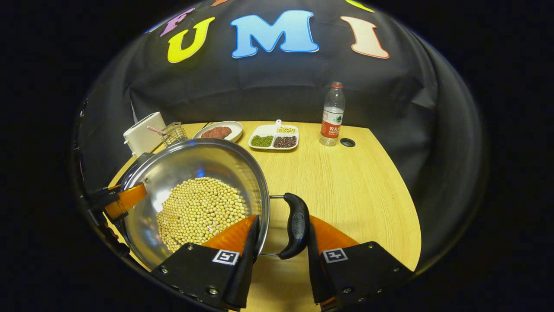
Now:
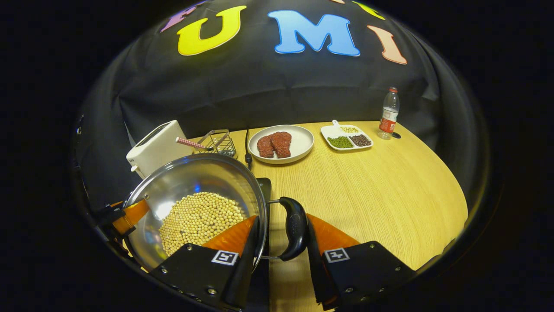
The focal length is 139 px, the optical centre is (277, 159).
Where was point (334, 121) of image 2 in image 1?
[278, 121]
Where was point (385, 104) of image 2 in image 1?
[326, 103]
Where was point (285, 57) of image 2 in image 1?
[240, 61]
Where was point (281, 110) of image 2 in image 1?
[235, 108]
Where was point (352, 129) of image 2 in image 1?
[290, 130]
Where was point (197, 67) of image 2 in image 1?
[179, 71]
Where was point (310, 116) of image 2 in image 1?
[262, 115]
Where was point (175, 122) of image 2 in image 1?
[157, 113]
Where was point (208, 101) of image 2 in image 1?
[185, 98]
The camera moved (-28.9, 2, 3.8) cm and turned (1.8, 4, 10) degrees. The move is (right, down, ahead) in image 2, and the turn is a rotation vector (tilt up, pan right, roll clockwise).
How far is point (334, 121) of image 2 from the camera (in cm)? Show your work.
In image 1: (278, 121)
Lens distortion: too large to triangulate
Estimated depth: about 51.1 cm
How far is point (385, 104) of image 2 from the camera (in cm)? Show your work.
In image 1: (326, 103)
Lens distortion: too large to triangulate
Estimated depth: about 34.0 cm
